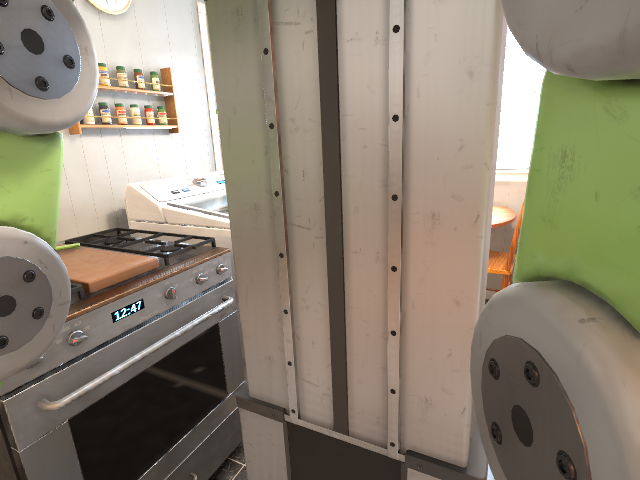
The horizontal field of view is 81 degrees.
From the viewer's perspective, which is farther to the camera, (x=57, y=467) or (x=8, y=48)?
(x=57, y=467)

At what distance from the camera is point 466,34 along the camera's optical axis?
249 mm

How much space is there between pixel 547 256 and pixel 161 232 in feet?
5.128

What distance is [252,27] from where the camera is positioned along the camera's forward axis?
0.317 metres

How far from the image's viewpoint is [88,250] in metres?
1.313

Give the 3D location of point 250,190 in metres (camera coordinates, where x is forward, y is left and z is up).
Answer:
(0.363, 0.068, 0.048)

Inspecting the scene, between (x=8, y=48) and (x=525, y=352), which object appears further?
(x=8, y=48)

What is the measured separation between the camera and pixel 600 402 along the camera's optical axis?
0.314 feet

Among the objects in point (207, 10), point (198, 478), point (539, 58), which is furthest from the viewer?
point (198, 478)

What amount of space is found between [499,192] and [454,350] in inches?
108.15

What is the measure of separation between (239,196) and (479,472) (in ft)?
1.106

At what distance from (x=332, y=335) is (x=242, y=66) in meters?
0.262

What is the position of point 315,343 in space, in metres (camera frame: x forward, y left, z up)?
(0.376, 0.005, -0.105)

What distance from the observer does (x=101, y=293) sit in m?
1.015

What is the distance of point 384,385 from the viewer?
351 millimetres

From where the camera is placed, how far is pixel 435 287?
304 millimetres

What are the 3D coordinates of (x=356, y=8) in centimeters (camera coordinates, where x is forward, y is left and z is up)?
(27.6, -2.7, 17.2)

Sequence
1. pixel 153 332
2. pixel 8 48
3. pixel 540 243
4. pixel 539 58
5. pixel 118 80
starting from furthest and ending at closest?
pixel 118 80, pixel 153 332, pixel 8 48, pixel 540 243, pixel 539 58

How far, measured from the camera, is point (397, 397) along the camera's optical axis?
1.123ft

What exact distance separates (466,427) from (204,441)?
1329 millimetres

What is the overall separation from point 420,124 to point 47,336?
306 mm

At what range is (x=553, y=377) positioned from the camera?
0.112 m

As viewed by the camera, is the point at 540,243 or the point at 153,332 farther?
the point at 153,332
